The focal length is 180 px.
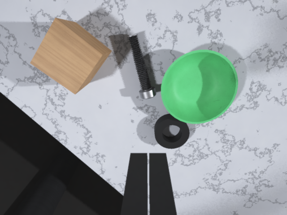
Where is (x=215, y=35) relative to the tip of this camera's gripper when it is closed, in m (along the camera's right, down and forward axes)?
(0.100, -0.142, 0.141)

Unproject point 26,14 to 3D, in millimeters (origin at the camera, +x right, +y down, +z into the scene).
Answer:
(-162, -129, 250)

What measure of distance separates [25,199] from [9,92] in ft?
1.178

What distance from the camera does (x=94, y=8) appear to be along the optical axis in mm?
246

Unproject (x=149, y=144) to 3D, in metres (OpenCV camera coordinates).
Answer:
(0.010, 0.067, 0.323)

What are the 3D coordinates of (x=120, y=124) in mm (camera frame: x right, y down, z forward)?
(-40, 30, 310)

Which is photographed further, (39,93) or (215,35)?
(39,93)

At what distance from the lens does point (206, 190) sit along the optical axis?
36.0 centimetres

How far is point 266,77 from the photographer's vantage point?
0.911 ft

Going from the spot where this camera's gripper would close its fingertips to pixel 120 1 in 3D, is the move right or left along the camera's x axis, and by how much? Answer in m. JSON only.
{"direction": "left", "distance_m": 0.034}

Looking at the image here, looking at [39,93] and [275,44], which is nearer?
[275,44]

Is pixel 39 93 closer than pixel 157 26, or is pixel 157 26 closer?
pixel 157 26

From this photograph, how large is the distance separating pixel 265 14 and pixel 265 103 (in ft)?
0.439

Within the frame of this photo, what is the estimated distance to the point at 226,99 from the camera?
0.875 feet

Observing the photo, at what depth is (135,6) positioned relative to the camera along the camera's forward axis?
0.245 meters

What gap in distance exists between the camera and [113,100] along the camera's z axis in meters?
0.294

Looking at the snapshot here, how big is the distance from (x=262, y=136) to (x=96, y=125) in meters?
0.288

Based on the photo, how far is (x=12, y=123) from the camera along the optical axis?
0.641 meters

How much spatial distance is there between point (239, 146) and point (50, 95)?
0.334 metres

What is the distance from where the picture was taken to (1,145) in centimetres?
56.1

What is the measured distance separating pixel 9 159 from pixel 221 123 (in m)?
0.609

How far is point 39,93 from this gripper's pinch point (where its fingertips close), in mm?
252

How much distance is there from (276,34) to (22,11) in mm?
355

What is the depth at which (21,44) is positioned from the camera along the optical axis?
26.4cm
